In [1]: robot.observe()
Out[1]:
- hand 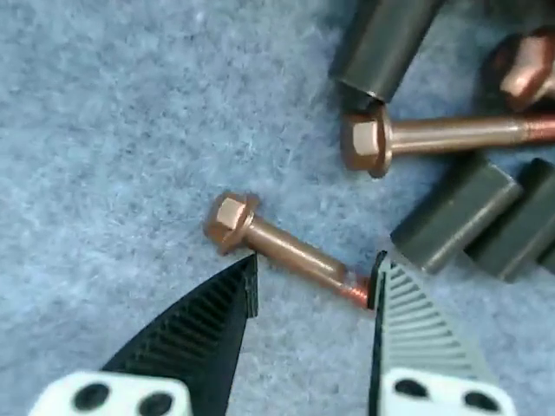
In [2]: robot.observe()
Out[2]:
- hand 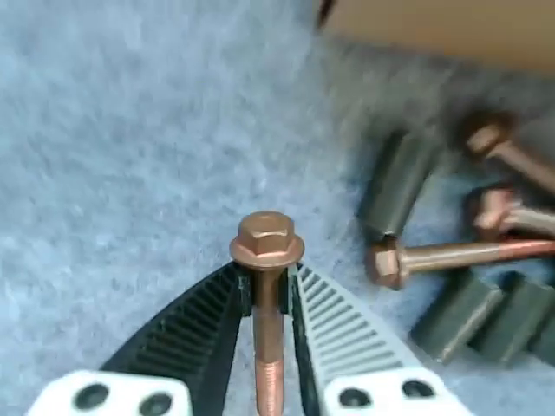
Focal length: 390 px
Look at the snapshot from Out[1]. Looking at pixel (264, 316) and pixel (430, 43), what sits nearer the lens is pixel (430, 43).
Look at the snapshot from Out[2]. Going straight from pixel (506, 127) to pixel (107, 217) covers five inches.
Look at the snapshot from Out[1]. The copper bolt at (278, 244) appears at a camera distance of four inches.
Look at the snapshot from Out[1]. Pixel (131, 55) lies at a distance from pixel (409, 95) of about three inches.
